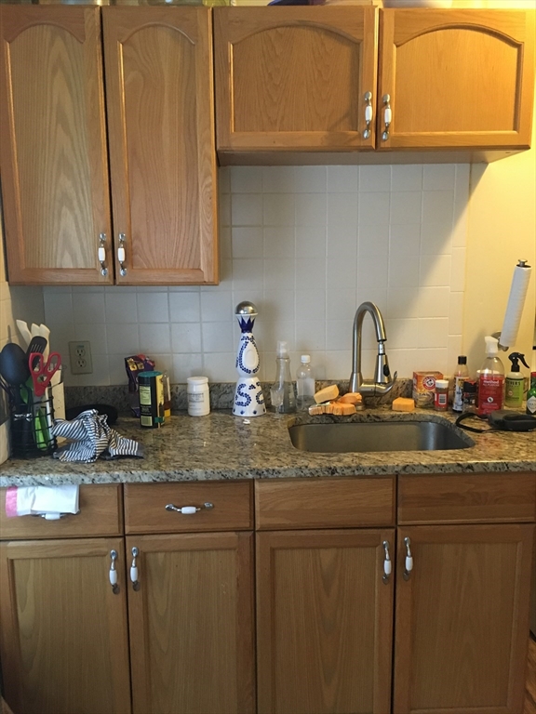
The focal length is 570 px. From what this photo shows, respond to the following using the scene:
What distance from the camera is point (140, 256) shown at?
5.43 feet

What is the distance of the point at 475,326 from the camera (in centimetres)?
204

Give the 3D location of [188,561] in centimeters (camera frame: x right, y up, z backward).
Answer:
(-21, -55, -151)

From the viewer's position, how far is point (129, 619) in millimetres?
1526

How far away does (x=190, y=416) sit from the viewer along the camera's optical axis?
1931 mm

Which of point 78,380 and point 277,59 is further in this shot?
point 78,380

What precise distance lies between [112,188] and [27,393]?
0.62 meters

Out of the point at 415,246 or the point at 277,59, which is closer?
the point at 277,59

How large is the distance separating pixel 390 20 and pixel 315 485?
4.20 ft

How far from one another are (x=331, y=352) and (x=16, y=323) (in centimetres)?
105

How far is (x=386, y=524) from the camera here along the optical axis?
1521mm

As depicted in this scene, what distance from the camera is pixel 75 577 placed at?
1.51 m

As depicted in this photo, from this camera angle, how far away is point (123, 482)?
146 centimetres

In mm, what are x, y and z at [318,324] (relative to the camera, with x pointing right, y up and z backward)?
(182, 115, -2025)

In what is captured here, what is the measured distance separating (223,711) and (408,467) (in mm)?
863

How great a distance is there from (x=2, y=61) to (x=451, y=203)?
1.45 m

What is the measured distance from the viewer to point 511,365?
205 centimetres

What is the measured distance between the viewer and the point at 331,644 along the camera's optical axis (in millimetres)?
1561

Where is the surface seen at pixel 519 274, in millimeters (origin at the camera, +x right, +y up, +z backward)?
(836, 273, -1878)

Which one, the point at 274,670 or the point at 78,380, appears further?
the point at 78,380

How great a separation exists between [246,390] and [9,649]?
3.27 ft
